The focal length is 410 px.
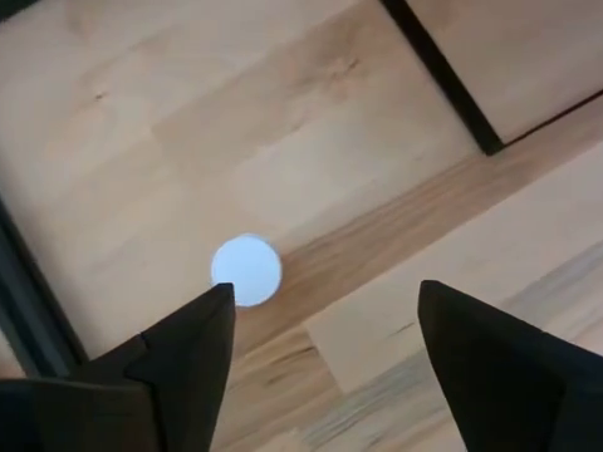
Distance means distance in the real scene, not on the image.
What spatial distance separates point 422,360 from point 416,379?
0.01m

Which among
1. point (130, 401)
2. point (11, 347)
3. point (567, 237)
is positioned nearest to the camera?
point (130, 401)

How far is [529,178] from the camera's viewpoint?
8.57 inches

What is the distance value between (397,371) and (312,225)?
0.09m

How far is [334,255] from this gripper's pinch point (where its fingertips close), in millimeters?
106

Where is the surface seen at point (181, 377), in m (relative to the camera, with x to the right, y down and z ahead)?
(-0.020, 0.026, 0.068)

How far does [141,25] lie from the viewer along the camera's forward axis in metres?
0.22

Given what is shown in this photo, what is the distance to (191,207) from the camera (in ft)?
0.71

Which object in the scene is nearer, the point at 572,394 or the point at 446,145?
the point at 572,394

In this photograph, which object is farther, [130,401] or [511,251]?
[511,251]

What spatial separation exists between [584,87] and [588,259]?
92 millimetres

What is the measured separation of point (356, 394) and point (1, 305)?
0.602 ft

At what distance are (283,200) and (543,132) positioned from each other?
5.63 inches

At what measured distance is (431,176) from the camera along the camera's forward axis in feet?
0.71

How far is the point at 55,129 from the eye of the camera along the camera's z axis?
0.22m

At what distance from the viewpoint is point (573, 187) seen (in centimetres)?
21.7

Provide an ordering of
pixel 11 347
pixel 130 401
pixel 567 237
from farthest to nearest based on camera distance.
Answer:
1. pixel 567 237
2. pixel 11 347
3. pixel 130 401

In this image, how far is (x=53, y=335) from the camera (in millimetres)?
198

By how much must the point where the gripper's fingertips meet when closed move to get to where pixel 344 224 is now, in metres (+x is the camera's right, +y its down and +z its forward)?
(0.016, -0.021, 0.106)

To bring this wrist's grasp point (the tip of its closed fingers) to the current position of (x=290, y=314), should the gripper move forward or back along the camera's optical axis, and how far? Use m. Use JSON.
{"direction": "forward", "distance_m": 0.103}

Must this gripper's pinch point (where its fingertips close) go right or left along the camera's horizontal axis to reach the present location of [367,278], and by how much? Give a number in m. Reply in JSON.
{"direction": "right", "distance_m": 0.028}

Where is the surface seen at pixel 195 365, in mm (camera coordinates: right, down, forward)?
(-20, 26, 74)

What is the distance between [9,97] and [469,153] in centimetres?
25.3

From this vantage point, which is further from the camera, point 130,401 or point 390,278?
point 390,278

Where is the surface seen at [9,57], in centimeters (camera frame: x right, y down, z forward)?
(-16.3, -9.4, 22.0)

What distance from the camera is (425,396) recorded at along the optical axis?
0.691 feet

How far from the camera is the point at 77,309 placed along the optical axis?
0.21 m
